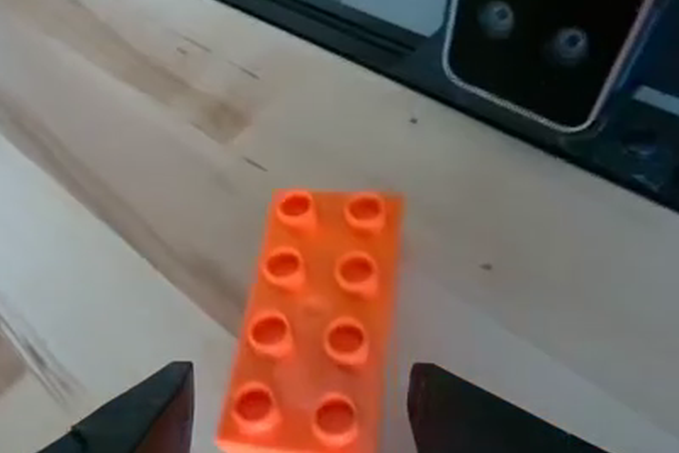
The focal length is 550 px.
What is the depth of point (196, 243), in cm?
16.1
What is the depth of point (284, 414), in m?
0.109
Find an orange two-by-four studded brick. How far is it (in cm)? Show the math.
Position in the image: (304, 394)
Endpoints: (243, 324), (385, 340)
Span in the image = √((385 − 243)² + (340 − 324)²) = 143 px
Actual span ≈ 3.0 cm
Distance = focal length × actual span / span in the image = 550 × 3.0 / 143 = 11.5 cm
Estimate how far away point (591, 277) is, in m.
0.130
